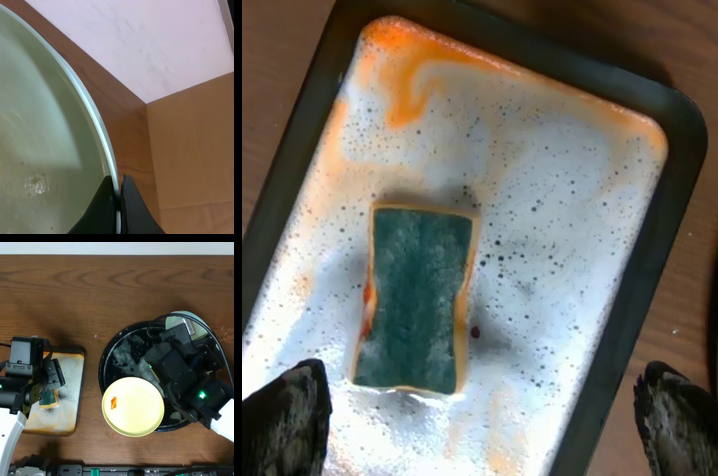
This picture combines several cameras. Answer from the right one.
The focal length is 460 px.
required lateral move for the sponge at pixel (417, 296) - Left.
